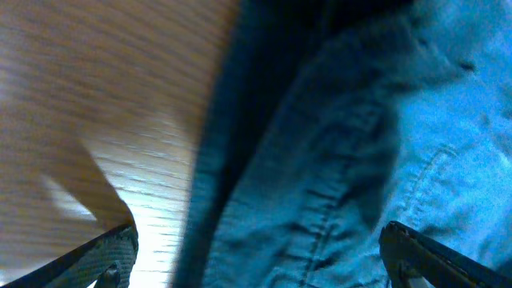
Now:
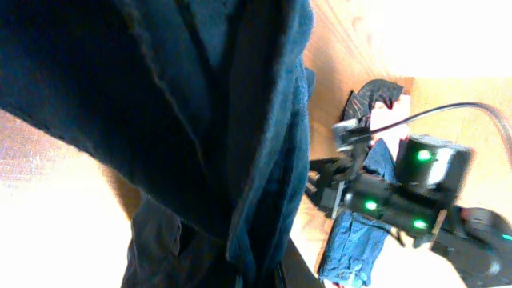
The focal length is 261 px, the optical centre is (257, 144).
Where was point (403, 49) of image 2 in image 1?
out of view
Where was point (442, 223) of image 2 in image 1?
out of view
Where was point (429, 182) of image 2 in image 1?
out of view
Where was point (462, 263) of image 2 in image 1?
out of view
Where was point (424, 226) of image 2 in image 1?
out of view
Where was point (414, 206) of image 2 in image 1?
out of view
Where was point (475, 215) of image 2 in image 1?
out of view
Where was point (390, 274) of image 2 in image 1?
out of view
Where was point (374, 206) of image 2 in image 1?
out of view
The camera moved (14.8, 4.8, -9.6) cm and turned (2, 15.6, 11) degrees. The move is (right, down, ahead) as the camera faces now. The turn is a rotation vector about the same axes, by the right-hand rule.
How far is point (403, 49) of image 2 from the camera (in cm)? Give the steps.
Same point in image 1: out of view, so can't triangulate
Estimated depth ≈ 80.6 cm
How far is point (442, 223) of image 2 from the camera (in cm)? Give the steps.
Same point in image 1: out of view, so can't triangulate
Estimated depth ≈ 28.3 cm
